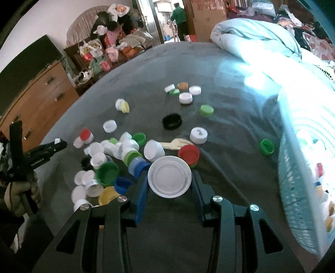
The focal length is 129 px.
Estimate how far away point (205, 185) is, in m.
0.094
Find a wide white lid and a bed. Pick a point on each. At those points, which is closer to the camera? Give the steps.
Wide white lid: pixel (170, 177), depth ~ 11.0 cm
Bed: pixel (230, 88), depth ~ 32.4 cm
Depths: 11.0 < 32.4
Answer: wide white lid
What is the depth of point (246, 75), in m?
0.371
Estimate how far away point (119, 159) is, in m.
0.211
